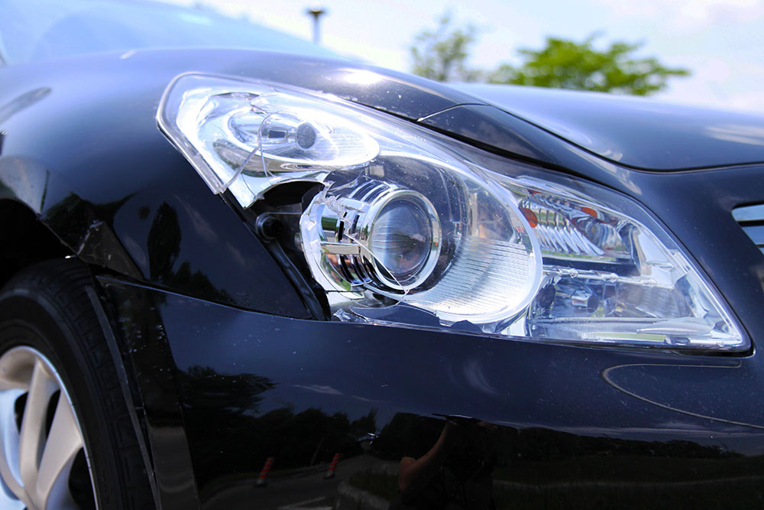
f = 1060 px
depth of the clear headlight cover (centimetres) = 103
d(the clear headlight cover at (446, 225), point (555, 281)) (centimetres) = 12
point (555, 281) depth (centimetres) = 103
